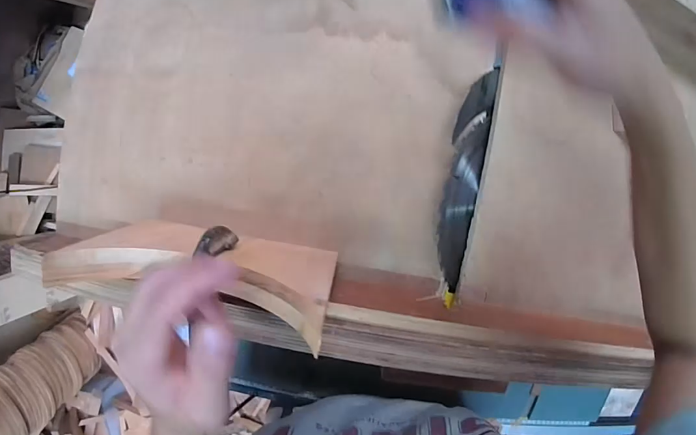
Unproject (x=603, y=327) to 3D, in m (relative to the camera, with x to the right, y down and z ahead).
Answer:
(0.350, 0.143, 0.451)

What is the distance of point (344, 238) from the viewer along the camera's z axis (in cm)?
49.1

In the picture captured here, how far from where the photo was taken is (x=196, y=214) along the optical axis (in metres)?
0.49

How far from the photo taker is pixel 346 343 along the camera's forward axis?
39.9cm

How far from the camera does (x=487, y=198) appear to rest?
0.48m

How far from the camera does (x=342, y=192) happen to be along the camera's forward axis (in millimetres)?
483

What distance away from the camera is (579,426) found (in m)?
0.56

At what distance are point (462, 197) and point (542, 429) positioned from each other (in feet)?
1.45

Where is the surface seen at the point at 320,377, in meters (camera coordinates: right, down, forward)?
(-0.039, 0.224, 0.531)

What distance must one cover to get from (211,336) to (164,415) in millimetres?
68

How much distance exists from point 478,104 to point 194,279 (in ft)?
1.32

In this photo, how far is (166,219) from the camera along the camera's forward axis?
49.7 cm

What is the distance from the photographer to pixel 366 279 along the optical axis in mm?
477

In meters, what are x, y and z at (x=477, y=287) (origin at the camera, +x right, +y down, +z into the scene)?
(0.168, 0.088, 0.494)

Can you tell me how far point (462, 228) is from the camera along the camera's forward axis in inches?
19.63
